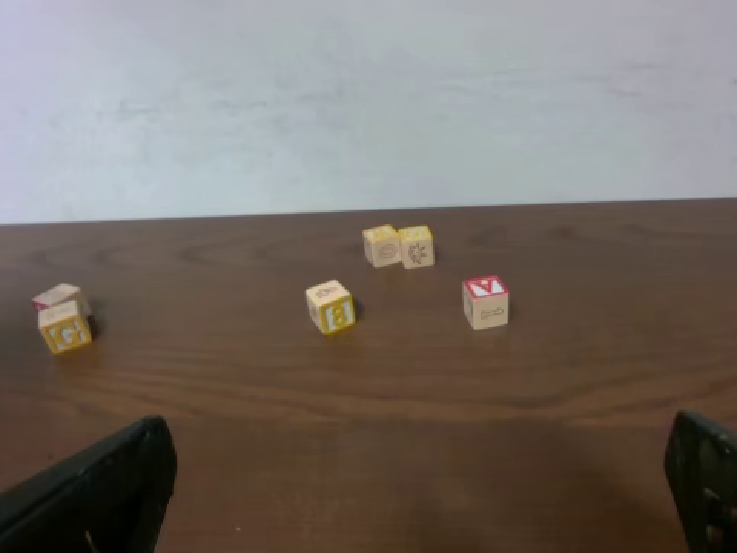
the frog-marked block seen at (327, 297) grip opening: 0.03 meters
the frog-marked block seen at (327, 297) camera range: 0.40 meters
